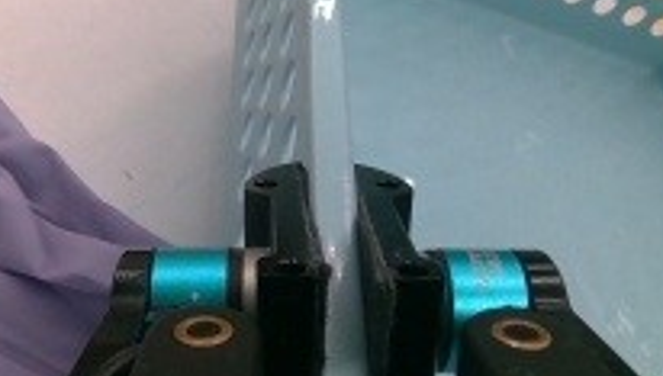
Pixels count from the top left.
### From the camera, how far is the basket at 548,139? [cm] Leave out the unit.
27.9

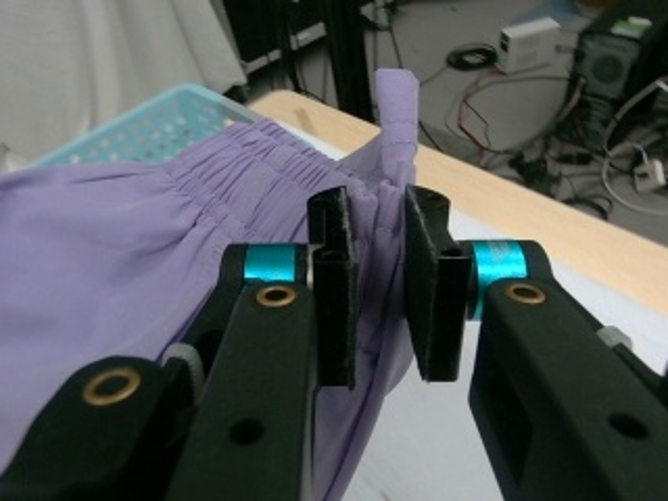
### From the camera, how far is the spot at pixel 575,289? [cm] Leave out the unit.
32.4

